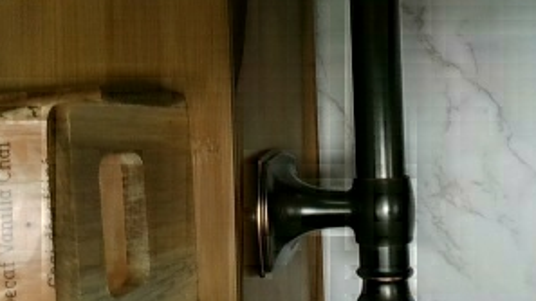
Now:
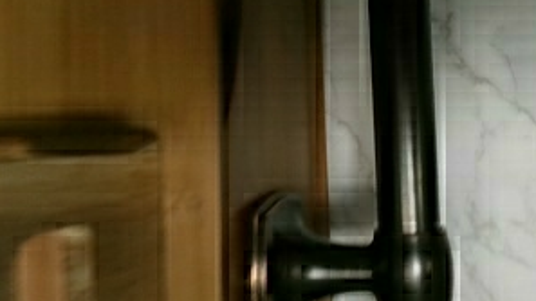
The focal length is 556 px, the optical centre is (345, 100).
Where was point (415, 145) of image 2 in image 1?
[385, 108]
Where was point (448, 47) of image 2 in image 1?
[420, 36]
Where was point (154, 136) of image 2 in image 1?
[182, 96]
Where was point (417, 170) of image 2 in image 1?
[387, 129]
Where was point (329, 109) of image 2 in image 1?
[319, 87]
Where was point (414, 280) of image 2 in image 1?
[383, 213]
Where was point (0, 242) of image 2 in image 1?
[87, 155]
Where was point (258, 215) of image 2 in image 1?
[261, 163]
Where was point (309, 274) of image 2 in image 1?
[302, 210]
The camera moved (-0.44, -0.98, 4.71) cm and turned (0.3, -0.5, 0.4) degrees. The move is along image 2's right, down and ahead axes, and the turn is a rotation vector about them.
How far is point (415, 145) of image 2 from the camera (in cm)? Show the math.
Same point in image 1: (385, 108)
Lens distortion: small
Without the rotation = (385, 108) rotated by (-0.3, 0.5, -0.4) degrees = (390, 111)
Shift in y = 111 - 145 = -34 px
Pixels from centre = 111 - 100 = 11 px
Depth = (focal length · move down - pixels from centre · move ahead) / shift = (556 · (-0.98) - 11 · 4.71) / (-34) = (-544.88 - 51.81) / (-34) = -596.69 / (-34) = 17.5 cm
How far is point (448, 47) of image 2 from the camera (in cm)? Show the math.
Same point in image 1: (420, 36)
Lens distortion: small
Without the rotation = (420, 36) rotated by (-0.3, 0.5, -0.4) degrees = (424, 38)
Shift in x = 424 - 448 = -24 px
Pixels from centre = 424 - 345 = 79 px
Depth = (focal length · move right - pixels from centre · move ahead) / shift = (556 · (-0.44) - 79 · 4.71) / (-24) = (-244.64 - 372.09) / (-24) = -616.73 / (-24) = 25.7 cm
